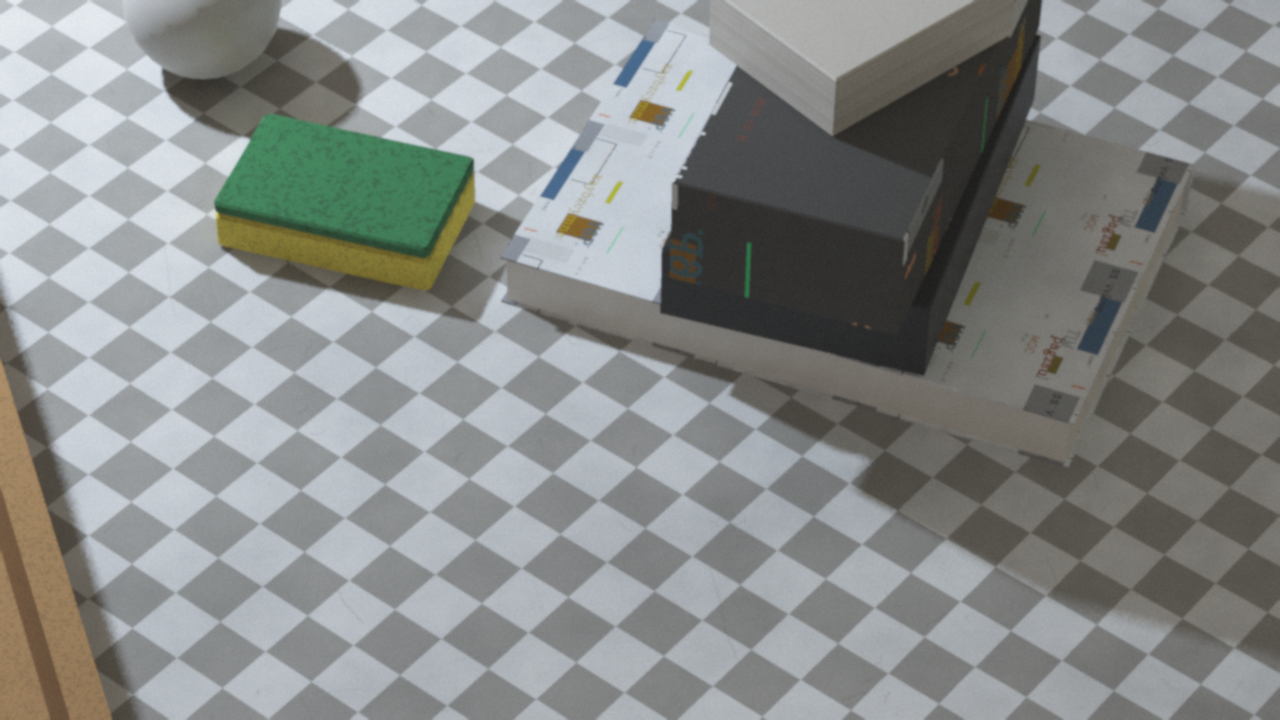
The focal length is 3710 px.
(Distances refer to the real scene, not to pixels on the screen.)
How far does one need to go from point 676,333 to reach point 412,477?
0.404ft

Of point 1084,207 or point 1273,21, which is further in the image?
point 1273,21

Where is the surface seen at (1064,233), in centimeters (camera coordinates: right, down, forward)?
(16.9, -5.0, 147.4)

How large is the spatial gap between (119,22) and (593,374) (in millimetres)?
298

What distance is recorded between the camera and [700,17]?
63.30 inches

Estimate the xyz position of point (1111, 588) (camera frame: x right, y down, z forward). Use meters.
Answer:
(0.174, 0.084, 1.371)

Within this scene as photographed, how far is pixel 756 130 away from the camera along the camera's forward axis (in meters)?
1.387

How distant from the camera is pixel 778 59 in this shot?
1389mm

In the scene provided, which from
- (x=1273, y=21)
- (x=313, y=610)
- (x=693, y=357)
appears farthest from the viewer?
(x=1273, y=21)

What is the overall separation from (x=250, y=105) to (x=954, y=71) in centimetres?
32.1

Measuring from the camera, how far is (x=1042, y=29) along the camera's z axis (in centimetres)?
160.4

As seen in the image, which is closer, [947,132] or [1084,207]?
[947,132]

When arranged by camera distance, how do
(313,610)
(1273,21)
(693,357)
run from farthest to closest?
(1273,21), (693,357), (313,610)

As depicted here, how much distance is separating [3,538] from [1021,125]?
450 mm

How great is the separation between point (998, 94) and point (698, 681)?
27.8 centimetres

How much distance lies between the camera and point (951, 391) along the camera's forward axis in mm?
1414

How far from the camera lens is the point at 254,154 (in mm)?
1503

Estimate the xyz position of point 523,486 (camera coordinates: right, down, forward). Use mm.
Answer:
(-44, 48, 1405)

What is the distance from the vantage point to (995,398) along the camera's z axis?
1.407 meters

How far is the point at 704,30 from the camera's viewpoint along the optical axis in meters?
1.601

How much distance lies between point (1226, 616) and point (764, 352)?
208 mm

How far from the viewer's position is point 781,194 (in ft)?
4.468
